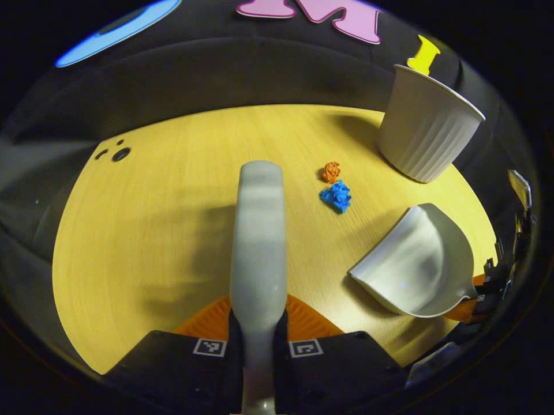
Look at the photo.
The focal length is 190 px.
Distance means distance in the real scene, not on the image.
The estimated distance from the spot at (179, 115) to the spot at (239, 114) is 16.2cm.
Measured from the camera, the spot at (119, 189) is 24.0cm away.
Of the spot at (224, 320) and the spot at (239, 114), nearest the camera position is the spot at (224, 320).
Seen from the camera, the spot at (179, 115) lies further off than the spot at (192, 187) by about 12.2cm.
The distance between the camera and the spot at (127, 267) comes out to 17.2cm.
From the lens, the spot at (122, 293) is about 14.9cm away.
A string stretched from the spot at (122, 293) to the spot at (127, 267) would measure 4.4cm.
